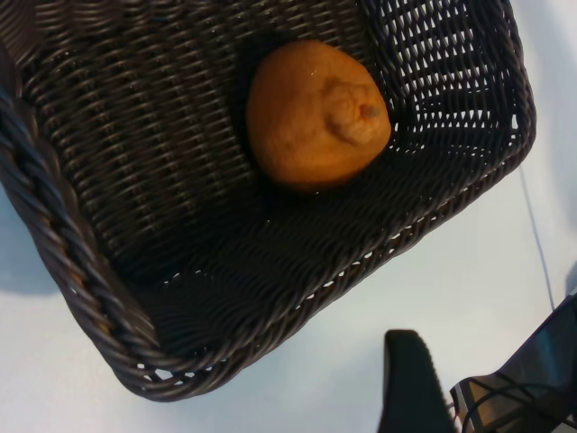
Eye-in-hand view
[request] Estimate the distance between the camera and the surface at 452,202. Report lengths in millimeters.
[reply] 256 millimetres
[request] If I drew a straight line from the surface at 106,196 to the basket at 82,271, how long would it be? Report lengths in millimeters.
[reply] 75 millimetres
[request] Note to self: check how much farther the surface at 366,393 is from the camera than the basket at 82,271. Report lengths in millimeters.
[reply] 195 millimetres
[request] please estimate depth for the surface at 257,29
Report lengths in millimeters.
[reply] 275 millimetres
